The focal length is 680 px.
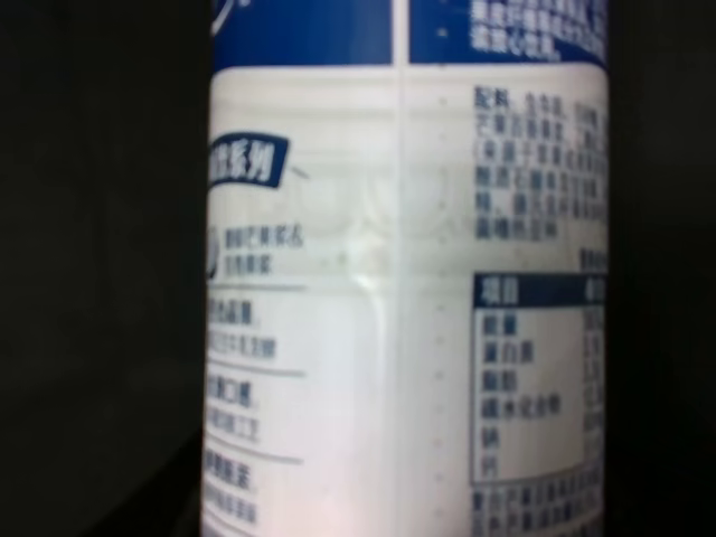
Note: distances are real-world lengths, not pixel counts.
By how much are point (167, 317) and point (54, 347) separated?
0.034 meters

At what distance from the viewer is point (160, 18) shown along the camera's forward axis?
0.205 meters

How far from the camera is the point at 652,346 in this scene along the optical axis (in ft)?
0.720

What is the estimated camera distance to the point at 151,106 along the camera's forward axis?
0.206 metres

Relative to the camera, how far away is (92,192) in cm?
20.6

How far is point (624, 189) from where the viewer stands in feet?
0.714

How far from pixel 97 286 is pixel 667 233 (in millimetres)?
178

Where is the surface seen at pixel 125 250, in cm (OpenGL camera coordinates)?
(-7.0, 0.4, -20.7)

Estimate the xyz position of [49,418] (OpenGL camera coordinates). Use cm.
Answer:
(-9.2, -4.6, -20.6)

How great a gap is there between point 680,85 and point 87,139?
0.612ft

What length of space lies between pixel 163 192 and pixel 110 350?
0.165ft

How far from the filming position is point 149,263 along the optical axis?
0.208m

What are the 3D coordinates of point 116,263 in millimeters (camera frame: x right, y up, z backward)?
(-73, 0, -207)

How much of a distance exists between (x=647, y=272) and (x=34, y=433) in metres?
0.195

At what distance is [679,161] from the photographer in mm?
220

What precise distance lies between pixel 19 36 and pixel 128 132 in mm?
42

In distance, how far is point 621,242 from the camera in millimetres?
218

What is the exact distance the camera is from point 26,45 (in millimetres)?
204
